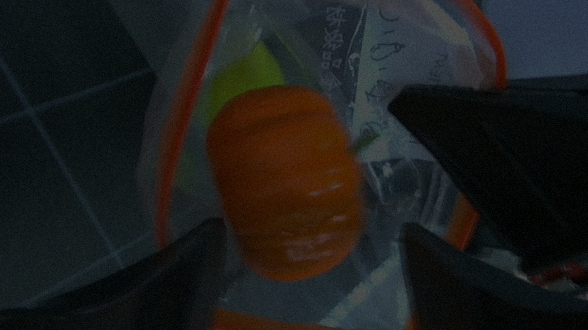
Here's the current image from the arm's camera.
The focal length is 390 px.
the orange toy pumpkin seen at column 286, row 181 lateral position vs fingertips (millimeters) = 10 to the left
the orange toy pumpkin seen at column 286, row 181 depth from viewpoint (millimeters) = 148
